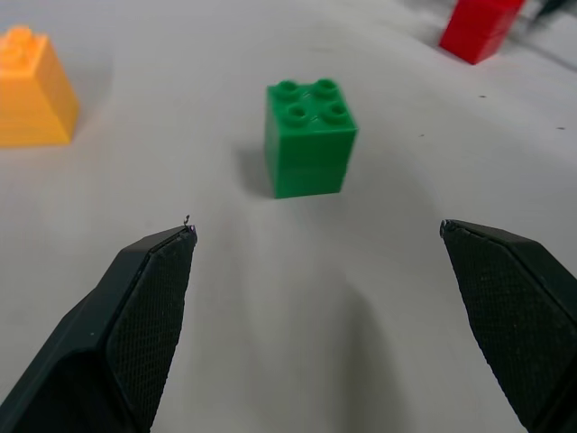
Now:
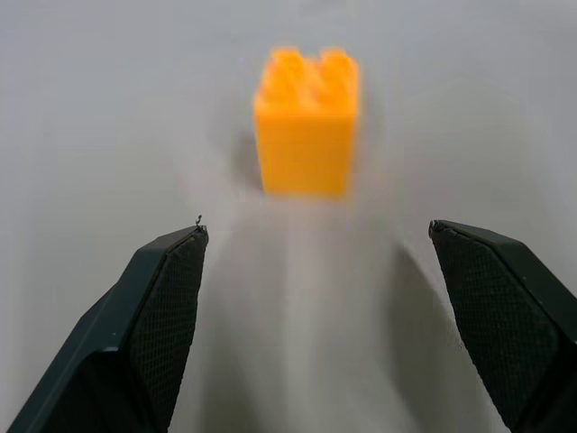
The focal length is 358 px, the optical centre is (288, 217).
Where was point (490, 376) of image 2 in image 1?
on the gripper
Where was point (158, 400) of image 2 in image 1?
on the gripper
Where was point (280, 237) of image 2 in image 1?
[22, 206]
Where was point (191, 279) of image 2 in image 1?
on the gripper
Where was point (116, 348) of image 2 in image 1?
on the gripper
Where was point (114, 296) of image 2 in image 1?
on the gripper
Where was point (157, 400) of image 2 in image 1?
on the gripper
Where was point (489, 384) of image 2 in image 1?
on the gripper
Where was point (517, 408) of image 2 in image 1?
on the gripper
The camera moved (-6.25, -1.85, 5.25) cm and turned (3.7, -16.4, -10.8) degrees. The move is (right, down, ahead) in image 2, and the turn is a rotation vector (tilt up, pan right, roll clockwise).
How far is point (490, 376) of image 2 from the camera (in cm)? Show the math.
Match in image 1: it moves with the camera, so can't triangulate
Depth by eye ≈ 7.2 cm
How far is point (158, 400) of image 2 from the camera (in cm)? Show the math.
Match in image 1: it moves with the camera, so can't triangulate
Depth by eye ≈ 6.4 cm
